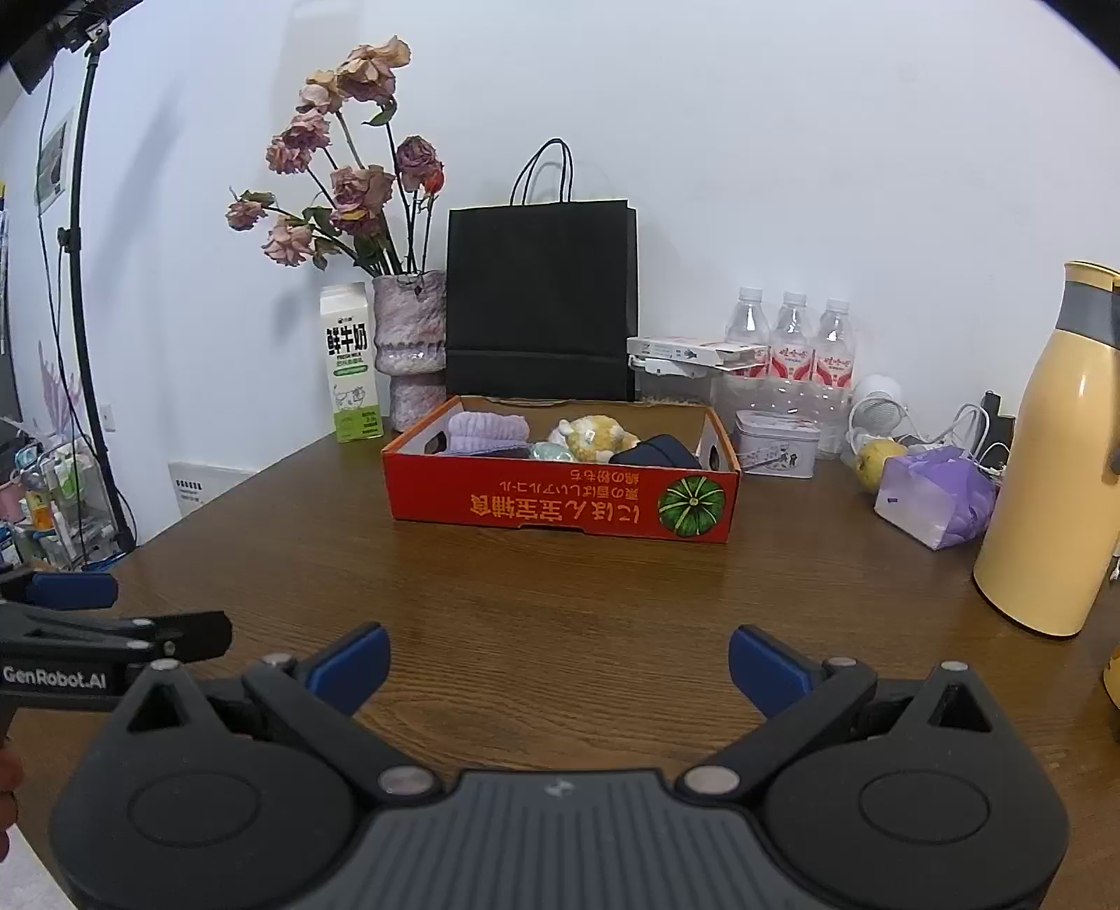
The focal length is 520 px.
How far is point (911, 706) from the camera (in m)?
0.064
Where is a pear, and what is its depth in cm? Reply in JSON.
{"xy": [875, 458], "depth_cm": 52.3}
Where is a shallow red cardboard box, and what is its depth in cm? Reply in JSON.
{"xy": [560, 507], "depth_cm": 46.2}
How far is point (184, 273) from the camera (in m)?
0.879
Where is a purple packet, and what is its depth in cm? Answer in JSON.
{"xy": [934, 497], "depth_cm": 42.6}
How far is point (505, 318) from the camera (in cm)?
64.8
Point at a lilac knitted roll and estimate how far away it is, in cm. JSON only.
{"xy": [486, 428], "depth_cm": 55.6}
